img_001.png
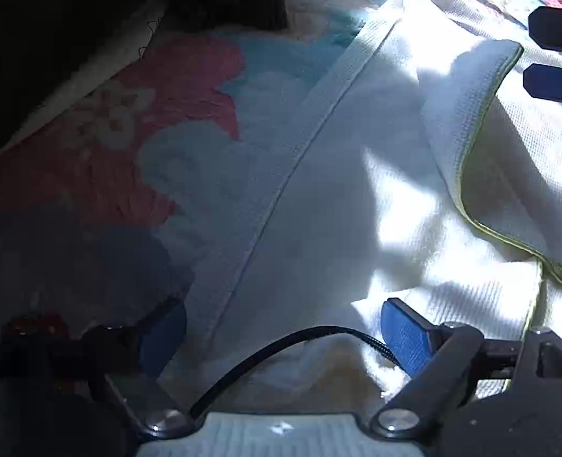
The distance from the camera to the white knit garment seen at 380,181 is 0.210 metres.
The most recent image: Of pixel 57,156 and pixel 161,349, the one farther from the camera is pixel 57,156.
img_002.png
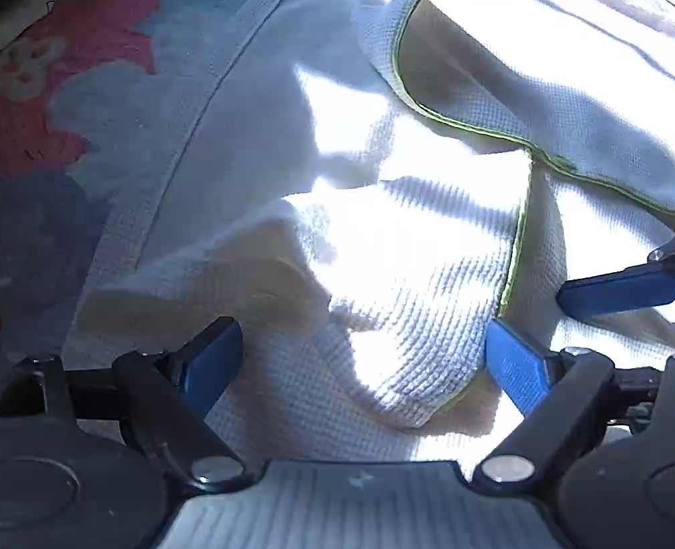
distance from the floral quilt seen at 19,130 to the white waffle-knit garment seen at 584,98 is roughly 0.304 metres
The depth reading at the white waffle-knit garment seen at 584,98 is 0.257 metres.
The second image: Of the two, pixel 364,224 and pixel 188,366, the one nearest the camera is pixel 188,366.
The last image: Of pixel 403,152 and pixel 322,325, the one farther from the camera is pixel 403,152.
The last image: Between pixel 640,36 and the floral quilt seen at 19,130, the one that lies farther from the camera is pixel 640,36.
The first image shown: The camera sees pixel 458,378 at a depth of 0.076 metres.
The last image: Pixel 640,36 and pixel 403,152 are 0.297 metres apart.
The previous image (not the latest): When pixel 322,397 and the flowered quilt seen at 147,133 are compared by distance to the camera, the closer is pixel 322,397.
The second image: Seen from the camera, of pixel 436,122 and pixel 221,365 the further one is pixel 436,122.
